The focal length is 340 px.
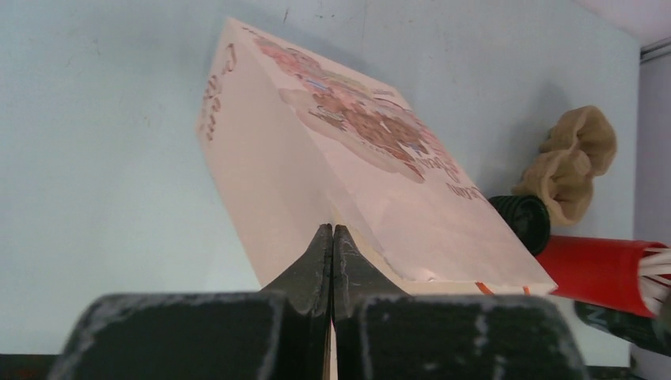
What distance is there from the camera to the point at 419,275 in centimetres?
12.2

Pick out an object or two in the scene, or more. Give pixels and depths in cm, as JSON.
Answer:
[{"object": "brown pulp carrier", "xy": [574, 163], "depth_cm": 53.8}, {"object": "paper", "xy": [348, 150], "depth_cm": 17.3}]

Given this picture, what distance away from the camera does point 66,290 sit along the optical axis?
339 millimetres

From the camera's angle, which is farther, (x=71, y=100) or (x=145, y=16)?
(x=145, y=16)

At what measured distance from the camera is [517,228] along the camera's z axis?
0.502 metres

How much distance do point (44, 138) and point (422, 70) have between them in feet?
1.601

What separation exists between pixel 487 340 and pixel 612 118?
2.957ft

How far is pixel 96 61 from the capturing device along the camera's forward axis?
36.2 cm

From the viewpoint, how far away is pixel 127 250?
0.361 meters

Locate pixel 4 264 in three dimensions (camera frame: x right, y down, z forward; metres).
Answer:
(-0.318, 0.070, 0.322)

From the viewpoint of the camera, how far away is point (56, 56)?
34.9 centimetres

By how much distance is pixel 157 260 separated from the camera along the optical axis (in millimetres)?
371

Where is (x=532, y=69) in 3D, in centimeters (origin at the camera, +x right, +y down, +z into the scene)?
(36.2, -22.7, 62.6)

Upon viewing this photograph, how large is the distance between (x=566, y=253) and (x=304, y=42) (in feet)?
1.706

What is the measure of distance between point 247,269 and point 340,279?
13.61 inches

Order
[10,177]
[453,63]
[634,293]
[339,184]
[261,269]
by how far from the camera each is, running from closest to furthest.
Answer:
[339,184] → [261,269] → [10,177] → [634,293] → [453,63]

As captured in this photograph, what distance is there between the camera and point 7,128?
330 mm

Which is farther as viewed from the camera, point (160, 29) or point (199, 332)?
point (160, 29)
